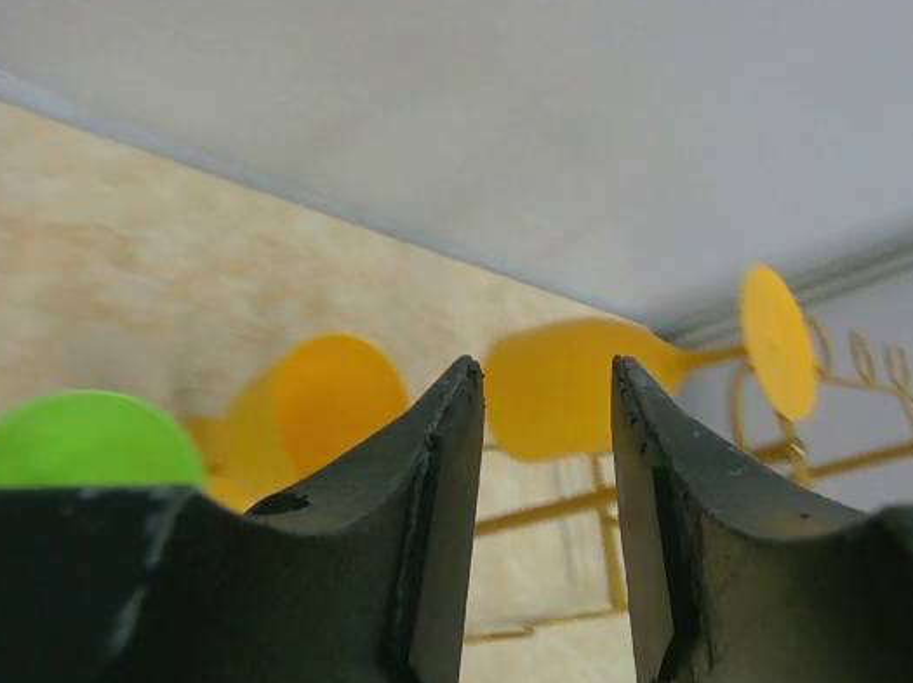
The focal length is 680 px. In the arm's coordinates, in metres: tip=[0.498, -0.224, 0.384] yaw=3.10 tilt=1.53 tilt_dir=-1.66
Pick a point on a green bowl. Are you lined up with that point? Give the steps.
Green bowl: at (80, 437)
Spot straight below the gripper: (48, 602)
Error right in the image ≈ -0.043 m (measured in the arm's xy plane; from this camera angle, the point appears right of the landing spot)
Error up in the image ≈ 0.034 m
Image right, in the arm's axes = (cos(yaw), sin(yaw)) = (cos(3.10), sin(3.10)) = (-0.999, 0.042)
Image up, in the arm's axes = (-sin(yaw), cos(yaw)) = (-0.042, -0.999)
Move = error right · image right + error up · image up = -0.043 · (-0.999, 0.042) + 0.034 · (-0.042, -0.999) = (0.042, -0.036) m
New position = tip + move = (0.498, -0.224) + (0.042, -0.036) = (0.540, -0.260) m
Distance to move = √(0.042² + (-0.036)²) = 0.055 m
Lined up (within 0.02 m)? 0.055 ≥ 0.02, so no
